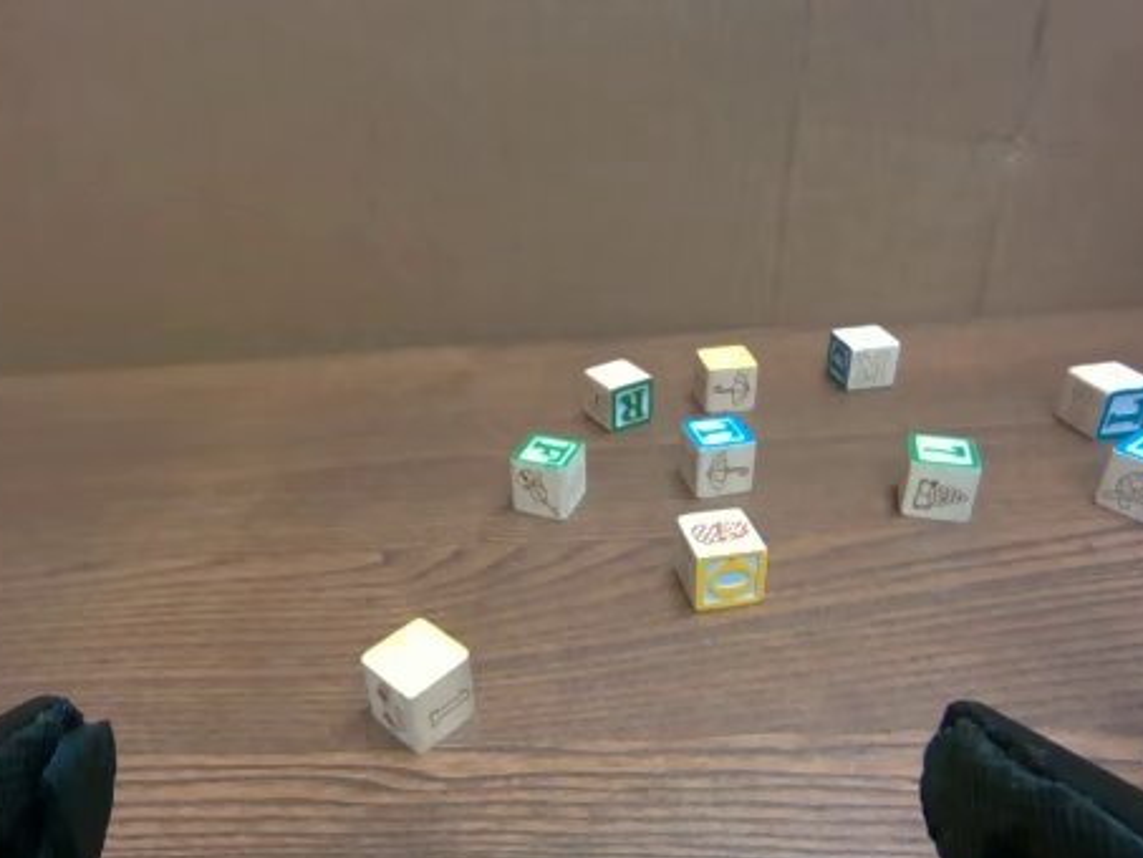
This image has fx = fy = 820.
Horizontally in the photo, is the path from the cream cube seen at column 417, row 664 to the green-faced cube seen at column 944, row 455 to the right or to the left?
Right.
Based on the image, is the green-faced cube seen at column 944, row 455 less than 1 centimetre across?
No.
If the fingers spread to 8 centimetres, is the cream cube seen at column 417, row 664 narrow enough for them?
Yes.
To get to the cream cube seen at column 417, row 664, does the green-faced cube seen at column 944, row 455 need to travel up or down in the frame?
Down.
